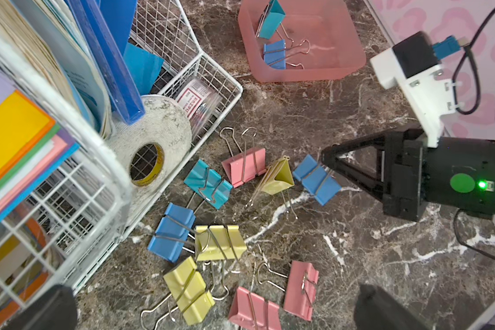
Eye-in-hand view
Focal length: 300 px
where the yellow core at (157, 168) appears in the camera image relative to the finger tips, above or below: Above.
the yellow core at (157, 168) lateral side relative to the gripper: Left.
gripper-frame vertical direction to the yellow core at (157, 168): Down.
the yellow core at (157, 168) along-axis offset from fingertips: 191 millimetres.
